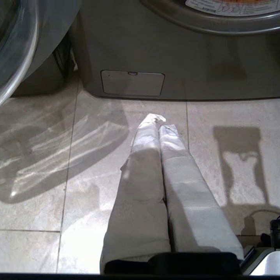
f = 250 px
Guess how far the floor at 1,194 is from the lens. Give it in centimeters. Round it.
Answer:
65 cm.
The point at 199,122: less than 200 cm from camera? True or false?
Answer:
True.
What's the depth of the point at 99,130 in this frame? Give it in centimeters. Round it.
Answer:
73 cm.
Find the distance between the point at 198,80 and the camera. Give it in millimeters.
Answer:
665 mm.
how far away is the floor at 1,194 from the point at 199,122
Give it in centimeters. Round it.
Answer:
58 cm.
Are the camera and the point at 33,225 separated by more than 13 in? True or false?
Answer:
True.
